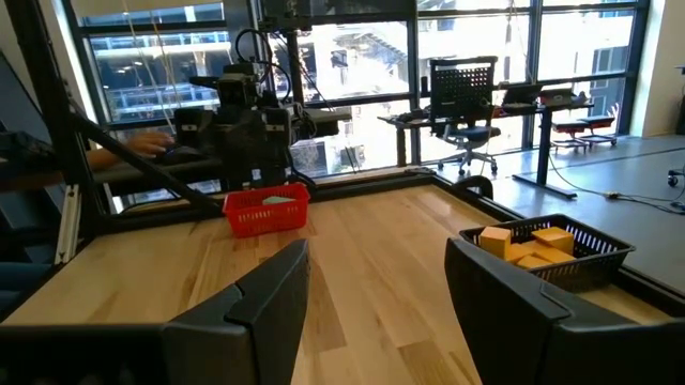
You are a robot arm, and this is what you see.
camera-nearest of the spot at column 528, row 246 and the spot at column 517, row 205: The spot at column 528, row 246.
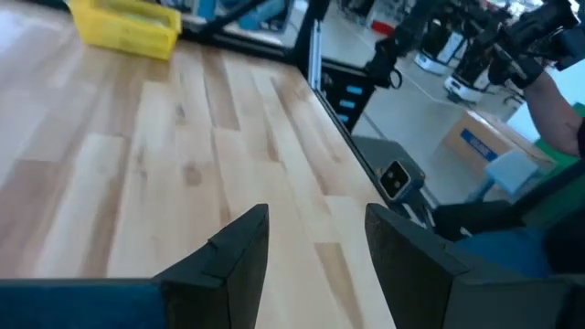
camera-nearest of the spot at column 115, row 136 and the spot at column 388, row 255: The spot at column 388, row 255.
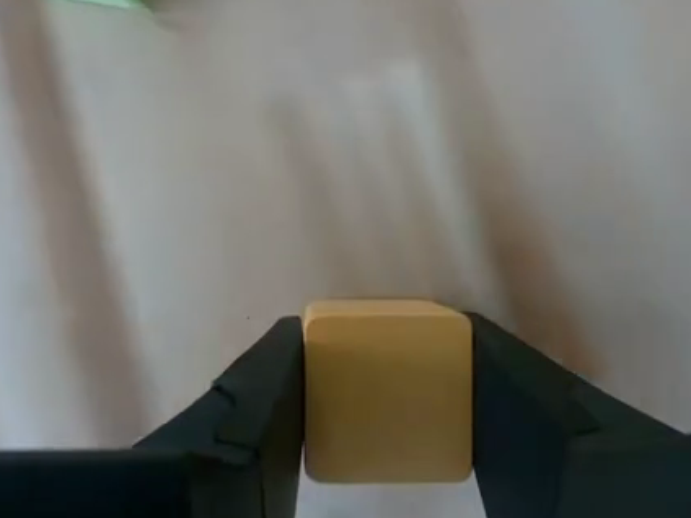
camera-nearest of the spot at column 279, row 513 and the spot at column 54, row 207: The spot at column 279, row 513.
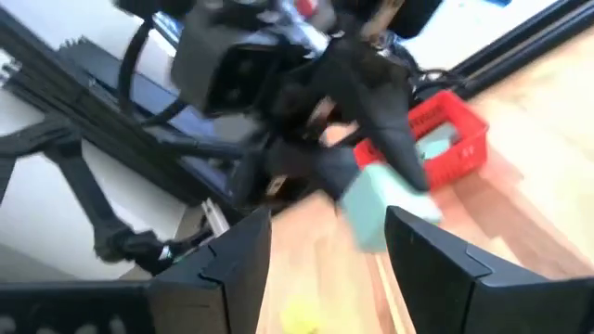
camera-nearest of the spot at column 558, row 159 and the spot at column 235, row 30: The spot at column 235, row 30.
